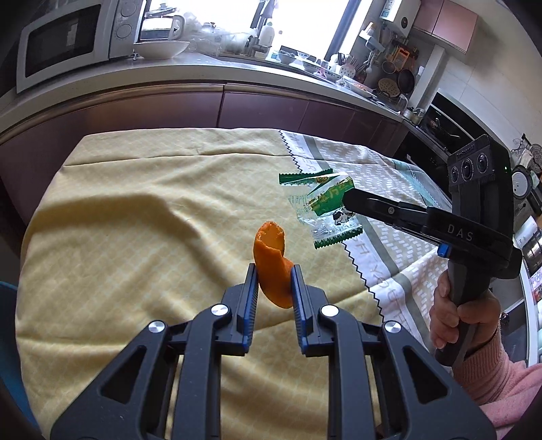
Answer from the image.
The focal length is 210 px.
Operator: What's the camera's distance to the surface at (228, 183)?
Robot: 24.5 cm.
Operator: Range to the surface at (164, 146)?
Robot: 25.8 cm.
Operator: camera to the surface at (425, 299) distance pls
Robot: 21.4 cm.
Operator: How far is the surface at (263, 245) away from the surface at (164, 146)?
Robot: 24.3 cm.
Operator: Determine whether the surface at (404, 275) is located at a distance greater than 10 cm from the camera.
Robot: Yes.
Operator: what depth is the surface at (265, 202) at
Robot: 24.2 cm.
